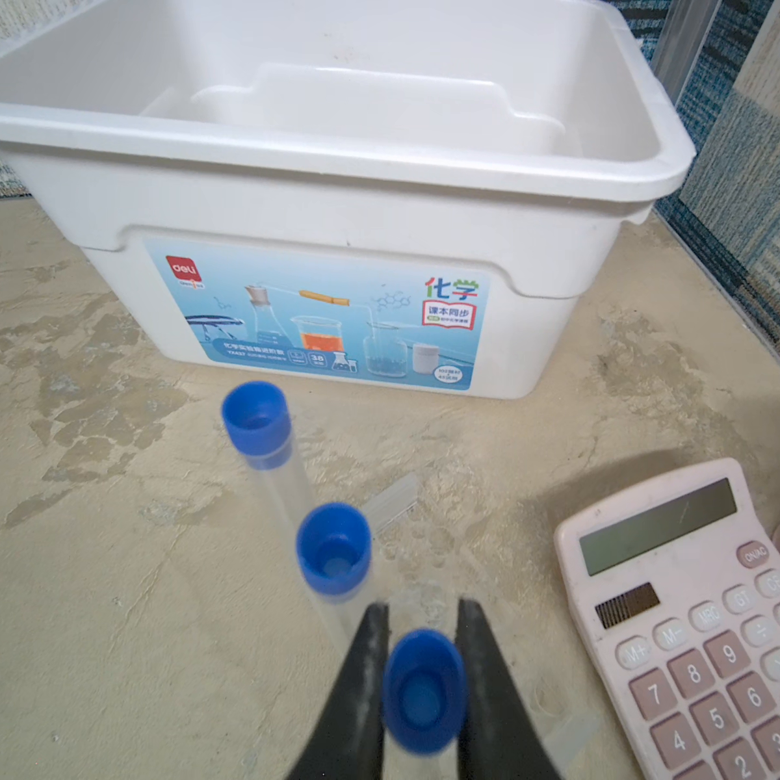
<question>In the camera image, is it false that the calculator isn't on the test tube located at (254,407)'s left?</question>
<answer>no</answer>
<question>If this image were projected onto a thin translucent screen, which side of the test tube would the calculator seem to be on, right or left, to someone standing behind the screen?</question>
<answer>left</answer>
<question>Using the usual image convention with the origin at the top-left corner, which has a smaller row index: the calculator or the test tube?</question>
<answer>the test tube</answer>
